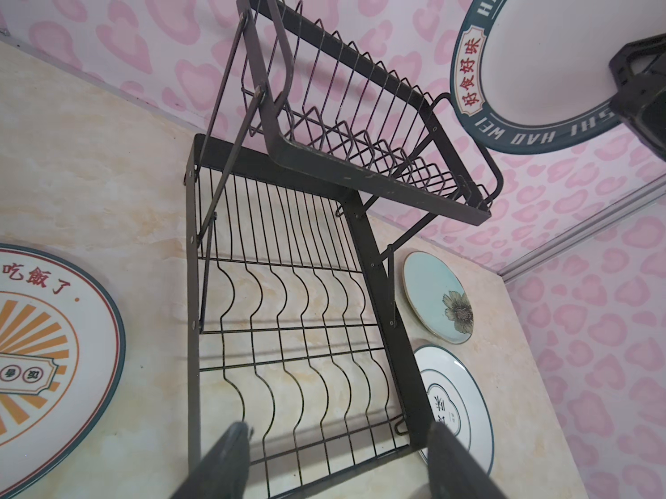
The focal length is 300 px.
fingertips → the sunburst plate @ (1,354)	32.0 cm
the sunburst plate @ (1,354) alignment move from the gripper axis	28.0 cm left, 8.5 cm down
